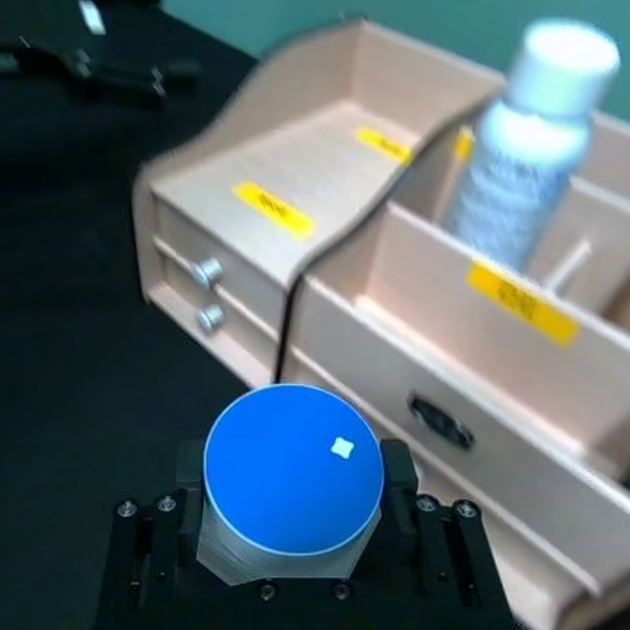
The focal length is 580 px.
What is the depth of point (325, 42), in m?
0.351
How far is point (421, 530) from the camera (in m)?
0.134
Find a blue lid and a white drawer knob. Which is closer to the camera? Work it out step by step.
Blue lid: at (293, 459), depth ~ 15.0 cm
White drawer knob: at (208, 317), depth ~ 32.0 cm
Depths: 15.0 < 32.0
Closer to the camera: blue lid
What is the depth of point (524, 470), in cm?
21.2
